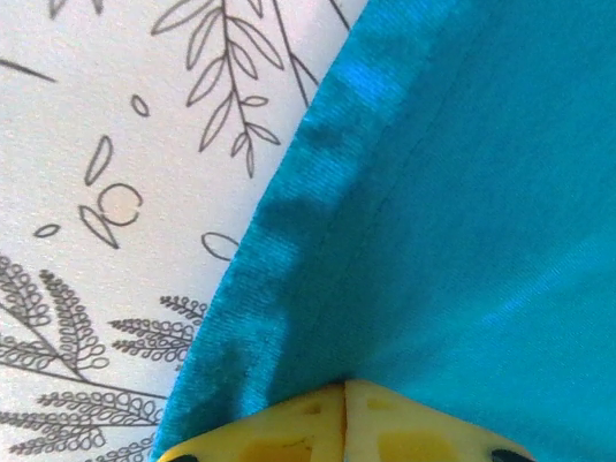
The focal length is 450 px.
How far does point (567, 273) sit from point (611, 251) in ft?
0.04

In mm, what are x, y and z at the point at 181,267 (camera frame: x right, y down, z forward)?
(-20, 6, 71)

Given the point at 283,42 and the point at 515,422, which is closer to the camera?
the point at 283,42

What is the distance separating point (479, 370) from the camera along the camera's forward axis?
0.318ft

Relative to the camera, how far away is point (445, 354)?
0.09 meters

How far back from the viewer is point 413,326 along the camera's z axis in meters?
0.09

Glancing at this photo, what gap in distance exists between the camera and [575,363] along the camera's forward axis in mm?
104

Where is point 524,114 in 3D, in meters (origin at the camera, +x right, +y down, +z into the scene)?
(0.039, -0.021, 0.078)

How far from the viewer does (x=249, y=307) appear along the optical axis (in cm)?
7.5

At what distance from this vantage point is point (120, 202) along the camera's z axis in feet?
0.21

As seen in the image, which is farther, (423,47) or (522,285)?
(522,285)

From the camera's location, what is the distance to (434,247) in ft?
0.27

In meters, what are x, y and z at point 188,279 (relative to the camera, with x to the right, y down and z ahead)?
(-0.019, 0.008, 0.072)

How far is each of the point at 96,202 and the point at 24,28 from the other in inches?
0.87

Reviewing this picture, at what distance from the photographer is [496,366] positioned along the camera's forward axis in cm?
9.8

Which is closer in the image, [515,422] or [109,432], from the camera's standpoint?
[109,432]

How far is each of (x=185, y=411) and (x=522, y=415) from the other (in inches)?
3.21

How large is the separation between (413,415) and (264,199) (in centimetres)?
4.3

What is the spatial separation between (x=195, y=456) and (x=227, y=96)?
2.03 inches

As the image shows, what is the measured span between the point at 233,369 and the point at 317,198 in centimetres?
3.2

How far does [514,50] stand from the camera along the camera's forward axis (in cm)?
7.4
